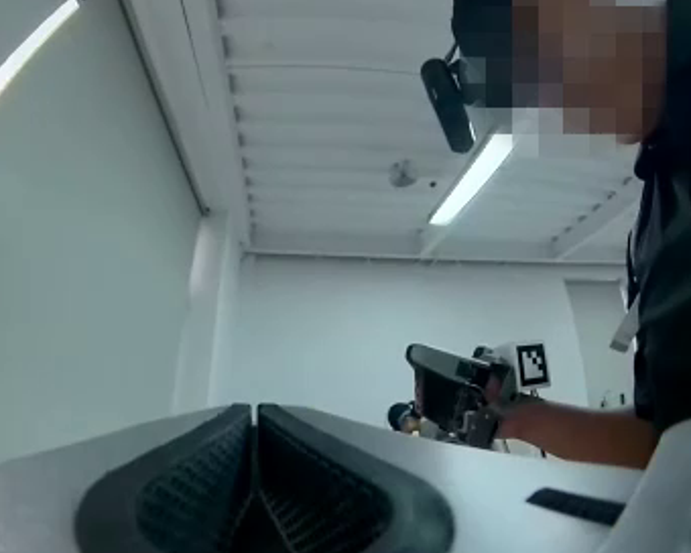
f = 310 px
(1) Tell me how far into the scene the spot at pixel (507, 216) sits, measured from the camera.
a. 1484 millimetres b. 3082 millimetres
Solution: b
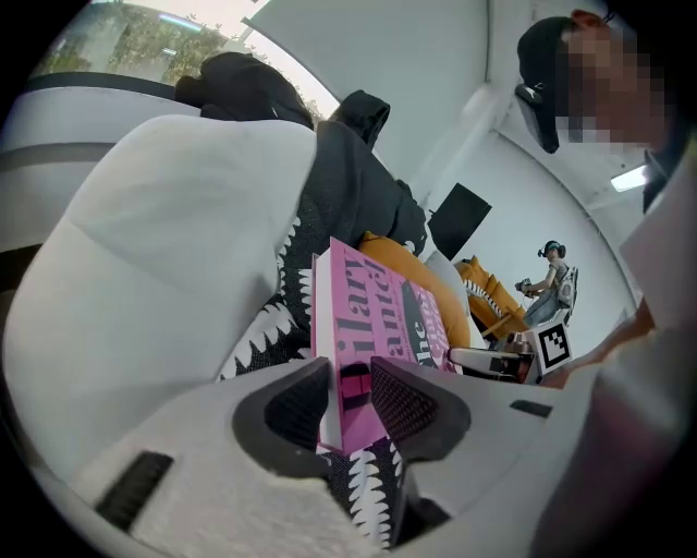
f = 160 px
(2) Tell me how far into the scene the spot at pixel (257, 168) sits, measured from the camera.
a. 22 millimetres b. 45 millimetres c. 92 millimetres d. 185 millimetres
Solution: d
